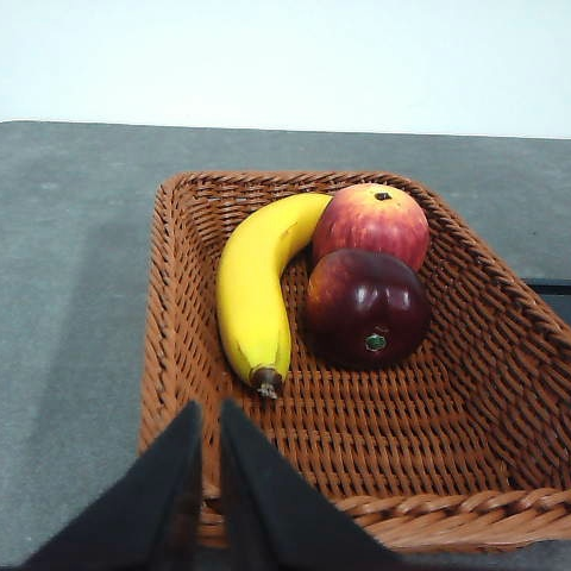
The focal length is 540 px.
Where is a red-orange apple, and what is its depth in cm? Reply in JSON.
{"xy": [366, 217], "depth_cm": 31.9}
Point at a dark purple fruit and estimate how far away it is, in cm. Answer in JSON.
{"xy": [366, 308], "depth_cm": 27.0}
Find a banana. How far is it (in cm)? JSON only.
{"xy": [253, 321], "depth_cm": 27.2}
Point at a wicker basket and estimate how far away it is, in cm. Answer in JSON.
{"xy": [449, 449], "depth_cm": 25.4}
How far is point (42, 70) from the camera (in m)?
0.658
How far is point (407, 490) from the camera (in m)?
0.234
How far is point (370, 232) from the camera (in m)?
0.315
